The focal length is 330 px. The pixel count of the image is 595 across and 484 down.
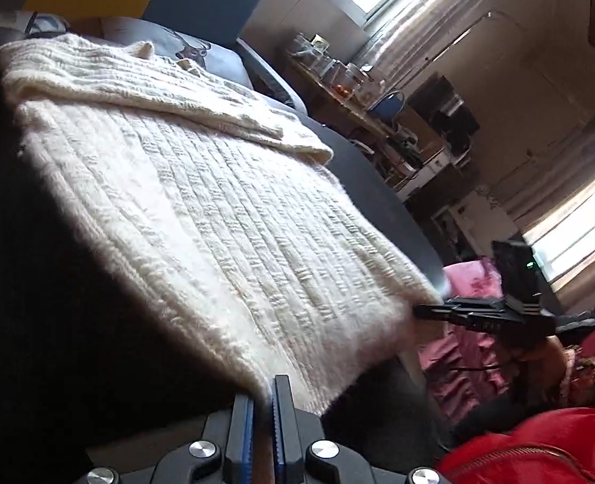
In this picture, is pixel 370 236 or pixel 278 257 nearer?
pixel 278 257

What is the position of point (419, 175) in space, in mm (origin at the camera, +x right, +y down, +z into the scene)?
(957, -540, 2475)

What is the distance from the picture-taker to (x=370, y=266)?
0.371m

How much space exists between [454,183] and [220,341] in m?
3.229

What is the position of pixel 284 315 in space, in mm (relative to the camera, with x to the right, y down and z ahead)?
(-9, 52, 234)

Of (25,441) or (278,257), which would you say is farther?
(278,257)

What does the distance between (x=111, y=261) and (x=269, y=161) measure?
0.309 m

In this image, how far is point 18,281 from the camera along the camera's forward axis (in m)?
0.142

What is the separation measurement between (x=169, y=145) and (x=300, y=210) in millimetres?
156

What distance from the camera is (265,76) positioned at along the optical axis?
3.284 ft

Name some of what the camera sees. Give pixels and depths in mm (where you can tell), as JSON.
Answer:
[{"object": "deer-print cushion", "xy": [195, 51], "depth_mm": 842}, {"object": "cluttered shelf", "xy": [339, 73], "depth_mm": 1435}, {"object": "cream knitted sweater", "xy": [189, 201], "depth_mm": 254}, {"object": "red padded jacket", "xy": [590, 458]}]

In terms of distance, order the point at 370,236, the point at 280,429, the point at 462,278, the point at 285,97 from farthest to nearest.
the point at 462,278
the point at 285,97
the point at 370,236
the point at 280,429

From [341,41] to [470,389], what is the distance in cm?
181.0

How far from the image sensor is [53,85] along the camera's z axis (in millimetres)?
202

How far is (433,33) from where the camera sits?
1.611 m

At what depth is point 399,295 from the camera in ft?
1.194

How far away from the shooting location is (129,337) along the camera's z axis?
0.526 feet

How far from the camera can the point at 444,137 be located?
2.525m
